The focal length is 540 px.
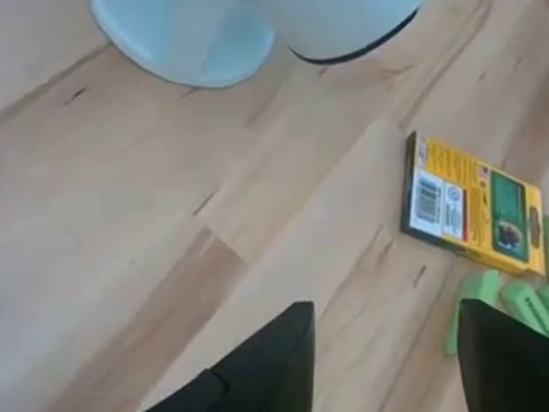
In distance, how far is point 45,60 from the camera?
0.277 meters

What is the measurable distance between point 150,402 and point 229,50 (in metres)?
0.190

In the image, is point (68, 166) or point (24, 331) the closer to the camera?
point (24, 331)

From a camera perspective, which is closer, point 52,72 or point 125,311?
point 125,311

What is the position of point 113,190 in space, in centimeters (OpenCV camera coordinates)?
(-7.5, -0.7, 26.5)

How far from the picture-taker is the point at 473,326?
0.091m

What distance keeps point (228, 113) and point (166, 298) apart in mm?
111

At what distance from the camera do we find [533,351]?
0.248 feet

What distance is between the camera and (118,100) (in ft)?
0.932

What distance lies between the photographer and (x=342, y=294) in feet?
0.955

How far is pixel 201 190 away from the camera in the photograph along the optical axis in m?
0.283

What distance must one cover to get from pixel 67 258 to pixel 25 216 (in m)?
0.025

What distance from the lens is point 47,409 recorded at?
0.219 metres

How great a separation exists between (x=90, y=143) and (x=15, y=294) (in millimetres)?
78

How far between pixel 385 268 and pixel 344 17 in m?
0.142

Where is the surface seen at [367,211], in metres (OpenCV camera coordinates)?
(0.056, 0.004, 0.320)

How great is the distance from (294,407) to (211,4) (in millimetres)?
193

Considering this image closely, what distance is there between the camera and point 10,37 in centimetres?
27.5

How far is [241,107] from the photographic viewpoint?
0.313 meters

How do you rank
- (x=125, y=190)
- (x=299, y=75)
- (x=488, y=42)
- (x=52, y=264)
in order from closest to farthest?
(x=52, y=264)
(x=125, y=190)
(x=299, y=75)
(x=488, y=42)

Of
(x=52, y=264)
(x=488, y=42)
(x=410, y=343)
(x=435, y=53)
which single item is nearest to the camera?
(x=52, y=264)

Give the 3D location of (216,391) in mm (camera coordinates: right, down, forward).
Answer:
(-7, 23, 68)

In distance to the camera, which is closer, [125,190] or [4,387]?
[4,387]
